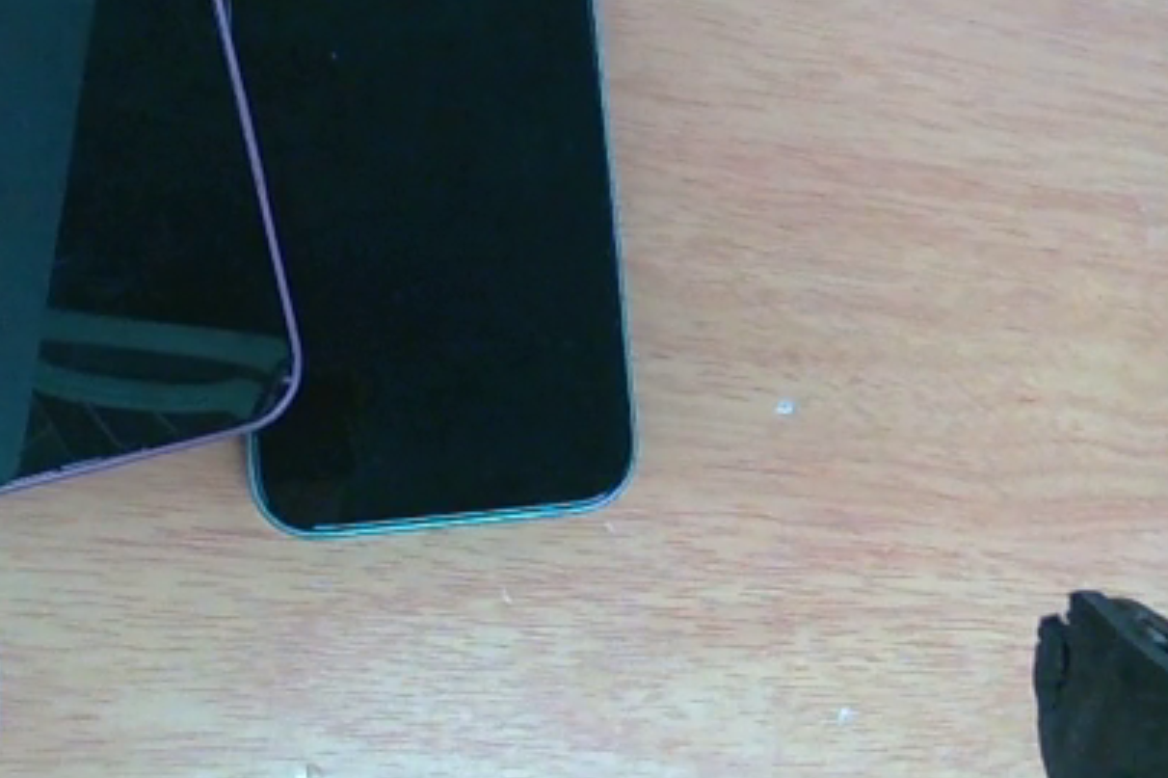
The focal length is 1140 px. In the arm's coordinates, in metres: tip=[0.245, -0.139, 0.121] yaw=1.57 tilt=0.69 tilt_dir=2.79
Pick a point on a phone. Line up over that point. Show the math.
Phone: pixel (65, 284)
Going straight down, the gripper lands at: (344, 559)
Offset right in the picture ≈ -0.050 m
Offset up in the picture ≈ 0.046 m
Picture right, in the arm's axes = (cos(yaw), sin(yaw)) = (cos(1.57), sin(1.57)) = (0.001, 1.000)
Picture up, in the arm's axes = (-sin(yaw), cos(yaw)) = (-1.000, 0.001)
Move = offset right · picture right + offset up · picture up = -0.050 · (0.001, 1.000) + 0.046 · (-1.000, 0.001) = (-0.046, -0.050) m
Goal = tip + move = (0.245, -0.139) + (-0.046, -0.050) = (0.199, -0.189) m
Length of the move = √((-0.046)² + (-0.050)²) = 0.068 m
Lined up before moving (within 0.02 m)? 0.068 ≥ 0.02, so no
